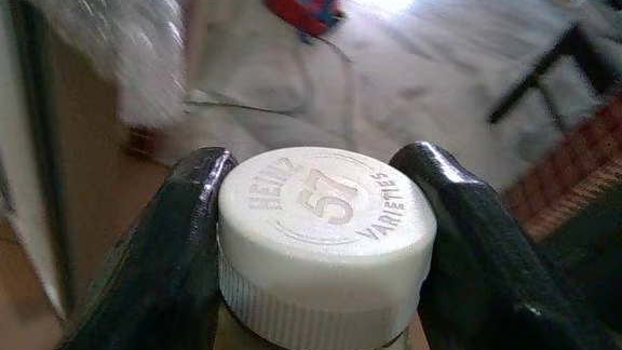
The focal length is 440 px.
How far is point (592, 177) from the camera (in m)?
0.855
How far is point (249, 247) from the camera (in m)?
0.067
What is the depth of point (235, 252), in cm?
6.9
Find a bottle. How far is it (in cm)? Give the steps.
Pixel: (327, 231)
Opposite edges: (219, 273), (427, 273)
Size in the image = 427 - 219 = 208 px
Physical size ≈ 3.4 cm
Depth = focal length * physical size / size in the image = 440 * 3.4 / 208 = 7.2 cm
